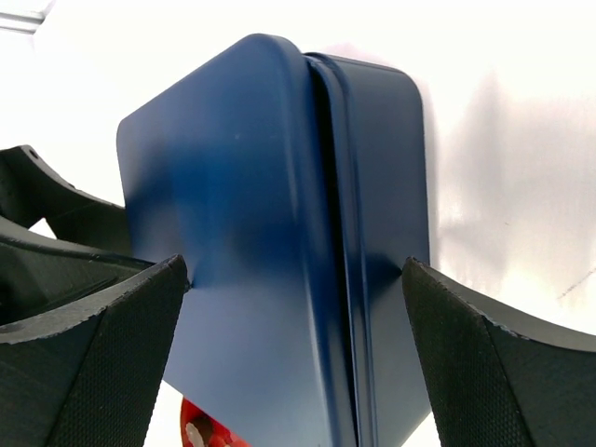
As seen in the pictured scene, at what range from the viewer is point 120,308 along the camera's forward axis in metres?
0.097

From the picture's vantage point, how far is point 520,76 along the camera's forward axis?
0.131 meters

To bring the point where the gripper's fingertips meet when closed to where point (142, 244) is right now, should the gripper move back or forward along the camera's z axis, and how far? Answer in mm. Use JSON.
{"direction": "forward", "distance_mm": 76}

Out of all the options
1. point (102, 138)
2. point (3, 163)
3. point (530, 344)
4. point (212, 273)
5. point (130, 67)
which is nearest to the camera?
point (530, 344)

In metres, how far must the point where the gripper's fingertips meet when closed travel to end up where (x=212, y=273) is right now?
0.043

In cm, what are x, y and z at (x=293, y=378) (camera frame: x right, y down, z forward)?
(-0.2, 6.0, 14.1)

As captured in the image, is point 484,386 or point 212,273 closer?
point 484,386

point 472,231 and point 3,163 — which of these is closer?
point 472,231

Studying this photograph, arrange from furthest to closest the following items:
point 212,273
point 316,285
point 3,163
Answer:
point 3,163 > point 212,273 > point 316,285

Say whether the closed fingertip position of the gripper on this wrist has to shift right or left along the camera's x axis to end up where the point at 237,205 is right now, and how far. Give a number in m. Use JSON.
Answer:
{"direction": "left", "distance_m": 0.022}

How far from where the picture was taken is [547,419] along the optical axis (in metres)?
0.066

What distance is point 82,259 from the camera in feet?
0.533

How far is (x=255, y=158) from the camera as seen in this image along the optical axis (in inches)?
5.25

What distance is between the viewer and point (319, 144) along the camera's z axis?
0.123 metres

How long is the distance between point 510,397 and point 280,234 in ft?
0.268

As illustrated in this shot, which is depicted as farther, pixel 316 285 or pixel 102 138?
pixel 102 138

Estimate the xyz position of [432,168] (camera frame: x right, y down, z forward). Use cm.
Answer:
(5.9, -2.4, 16.1)

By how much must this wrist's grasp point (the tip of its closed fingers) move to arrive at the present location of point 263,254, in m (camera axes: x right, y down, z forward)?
(-0.011, -0.006, -0.009)

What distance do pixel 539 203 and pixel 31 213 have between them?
0.913ft

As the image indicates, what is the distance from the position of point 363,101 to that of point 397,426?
13.2 centimetres

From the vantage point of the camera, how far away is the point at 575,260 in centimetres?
12.9

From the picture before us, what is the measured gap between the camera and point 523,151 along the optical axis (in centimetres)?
13.5

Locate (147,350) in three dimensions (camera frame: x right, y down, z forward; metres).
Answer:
(-0.048, 0.040, 0.114)

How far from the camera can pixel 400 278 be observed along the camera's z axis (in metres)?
0.150

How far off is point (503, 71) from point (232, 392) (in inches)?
7.17

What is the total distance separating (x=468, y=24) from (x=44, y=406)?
175mm

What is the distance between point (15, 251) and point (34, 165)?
0.106 m
